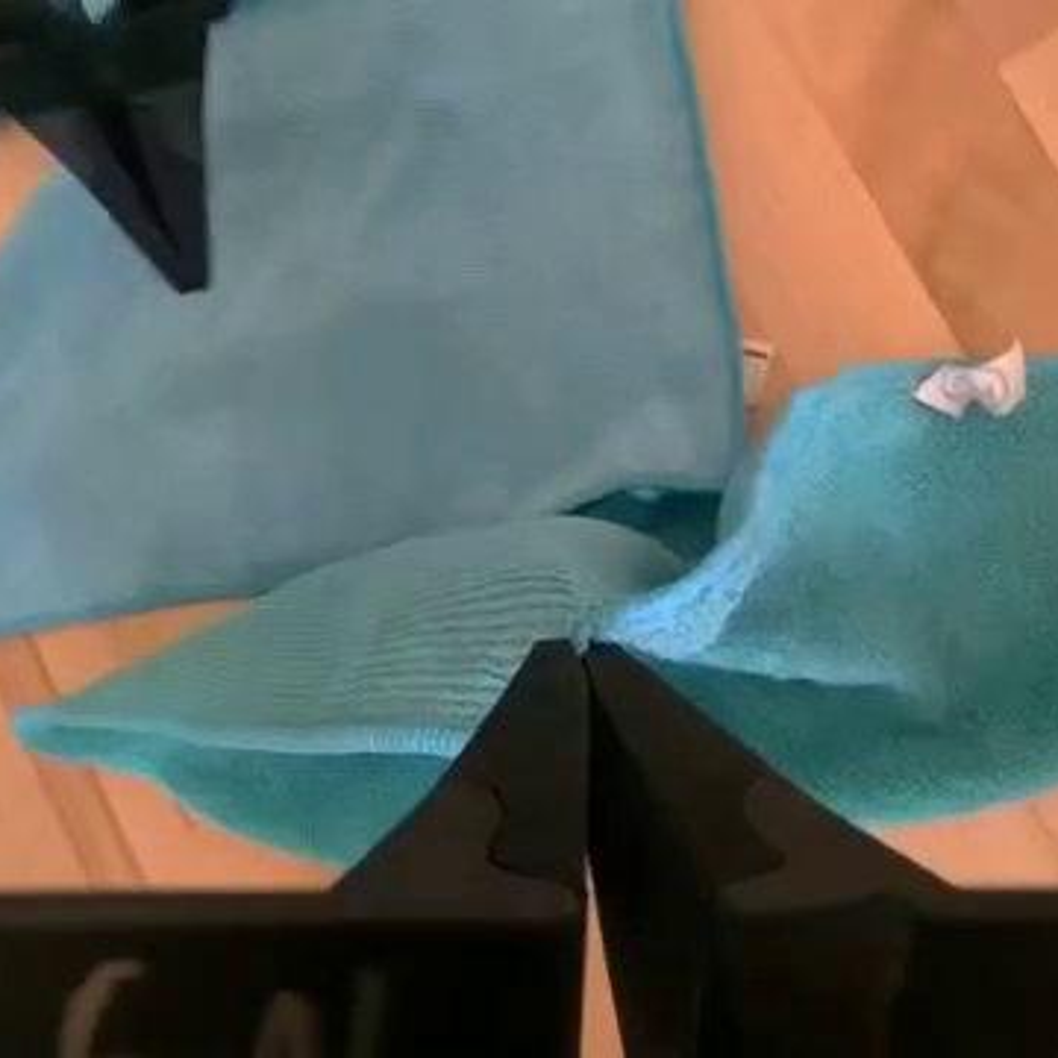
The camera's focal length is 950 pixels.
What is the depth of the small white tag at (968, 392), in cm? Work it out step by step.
True size ≈ 2.8 cm
Edge pixels: (930, 405), (1025, 373)
Size in the image = √((1025 - 930)² + (405 - 373)²) = 100 px
Distance from the camera = focal length · true size / size in the image = 950 · 2.8 / 100 = 26.6 cm
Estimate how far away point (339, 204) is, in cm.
32.5
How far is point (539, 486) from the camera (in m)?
0.309
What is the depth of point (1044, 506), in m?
0.268
